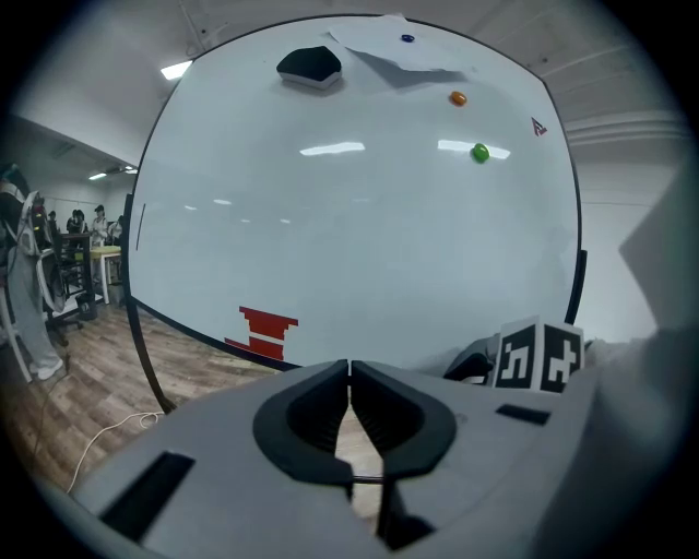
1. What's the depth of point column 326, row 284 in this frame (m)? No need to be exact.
0.23 m
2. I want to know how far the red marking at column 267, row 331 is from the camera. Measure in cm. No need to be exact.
24 cm
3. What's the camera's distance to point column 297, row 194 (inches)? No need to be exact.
8 in
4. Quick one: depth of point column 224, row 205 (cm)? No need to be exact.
22 cm
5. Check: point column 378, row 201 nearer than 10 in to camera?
yep
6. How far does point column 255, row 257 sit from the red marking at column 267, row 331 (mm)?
119 mm
